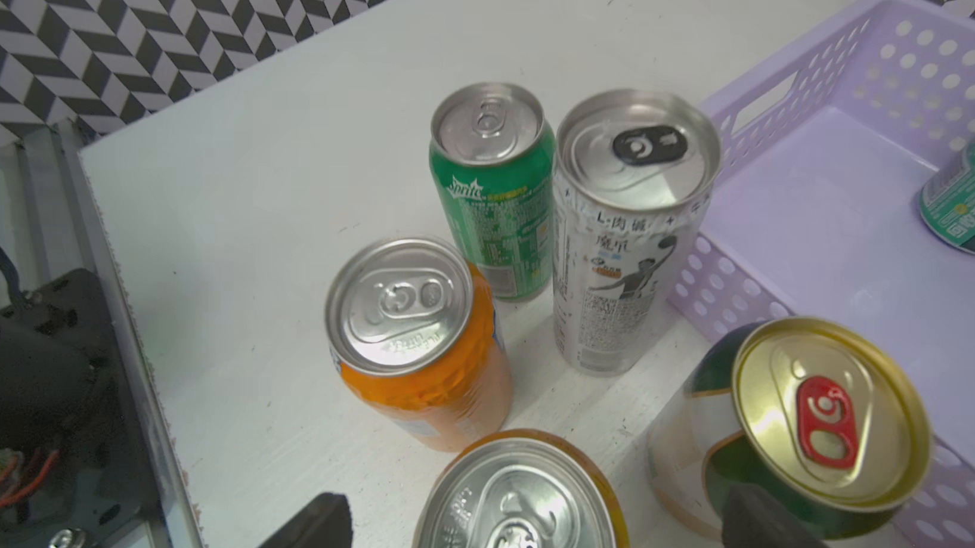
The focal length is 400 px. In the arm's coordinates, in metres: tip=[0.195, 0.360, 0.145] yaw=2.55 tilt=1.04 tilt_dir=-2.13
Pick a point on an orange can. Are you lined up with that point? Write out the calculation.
Orange can: at (519, 524)
Where the gripper would land, going straight down: (532, 511)
Error right in the image: about -0.004 m
Error up in the image: about -0.003 m
Image right, in the arm's axes = (cos(yaw), sin(yaw)) = (cos(2.55), sin(2.55)) = (-0.830, 0.558)
Image up, in the arm's axes = (-sin(yaw), cos(yaw)) = (-0.558, -0.830)
Move = error right * image right + error up * image up = -0.004 * (-0.830, 0.558) + (-0.003) * (-0.558, -0.830) = (0.005, 0.000) m
New position = tip + move = (0.195, 0.360) + (0.005, 0.000) = (0.200, 0.360) m
Length of the move = sqrt(0.005^2 + 0.000^2) = 0.005 m
Lined up (within 0.02 m)? 0.005 < 0.02, so yes
